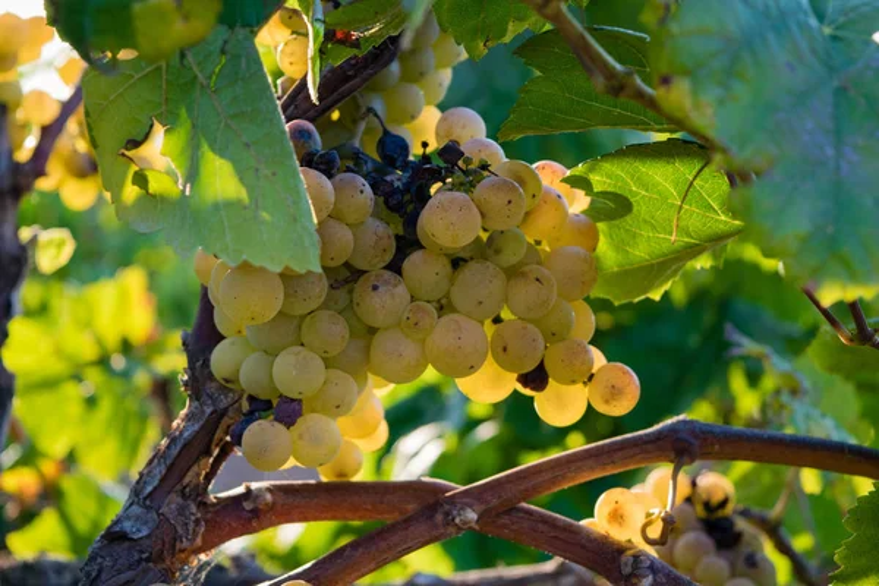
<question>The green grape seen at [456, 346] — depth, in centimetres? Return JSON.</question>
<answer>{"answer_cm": 39.0}</answer>
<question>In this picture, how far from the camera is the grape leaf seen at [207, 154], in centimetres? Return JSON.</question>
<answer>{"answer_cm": 35.2}</answer>
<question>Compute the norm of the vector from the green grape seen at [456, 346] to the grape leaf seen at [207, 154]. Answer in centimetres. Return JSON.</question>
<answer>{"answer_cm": 8.1}</answer>
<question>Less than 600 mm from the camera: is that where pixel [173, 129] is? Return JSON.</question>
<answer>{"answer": true}</answer>
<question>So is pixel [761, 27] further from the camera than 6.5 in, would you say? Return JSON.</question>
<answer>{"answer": true}</answer>
